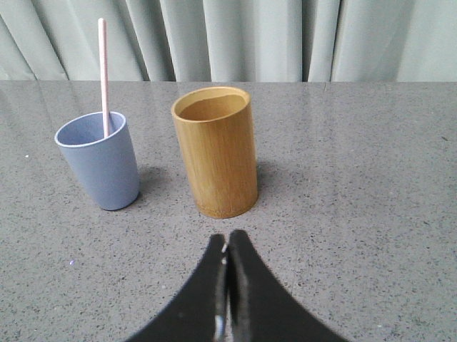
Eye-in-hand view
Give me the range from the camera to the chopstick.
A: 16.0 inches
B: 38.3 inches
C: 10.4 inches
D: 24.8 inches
A
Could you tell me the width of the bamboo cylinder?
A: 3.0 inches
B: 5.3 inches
A
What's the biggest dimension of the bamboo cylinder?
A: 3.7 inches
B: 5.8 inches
B
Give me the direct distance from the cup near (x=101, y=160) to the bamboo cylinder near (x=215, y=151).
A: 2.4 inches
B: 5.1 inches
B
